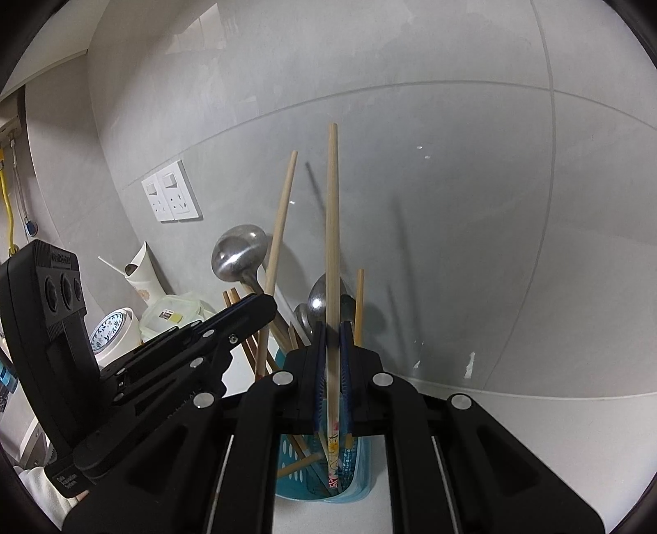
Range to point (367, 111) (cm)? 14.9 centimeters
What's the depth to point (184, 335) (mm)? 135 millimeters
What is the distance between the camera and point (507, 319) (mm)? 190 millimeters
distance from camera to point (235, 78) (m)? 0.168 meters
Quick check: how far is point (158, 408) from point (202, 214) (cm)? 29.8 centimeters
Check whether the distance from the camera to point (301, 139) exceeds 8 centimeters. yes
